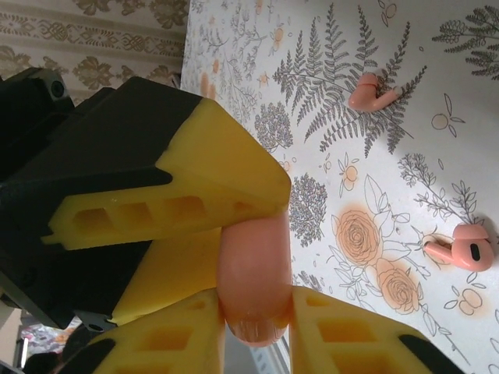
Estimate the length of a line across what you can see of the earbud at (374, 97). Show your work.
Real size ~ 2.1 cm
Edges: (356, 88), (388, 104)
Apparent size = sqrt((388 - 356)**2 + (104 - 88)**2) = 36 px
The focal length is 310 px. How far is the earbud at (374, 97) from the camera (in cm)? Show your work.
Distance = focal length * real size / apparent size = 310 * 2.1 / 36 = 18.1 cm
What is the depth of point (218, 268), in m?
0.09
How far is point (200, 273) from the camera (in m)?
0.12
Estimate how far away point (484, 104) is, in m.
0.14
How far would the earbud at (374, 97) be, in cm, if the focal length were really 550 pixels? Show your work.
Distance = focal length * real size / apparent size = 550 * 2.1 / 36 = 32.1 cm
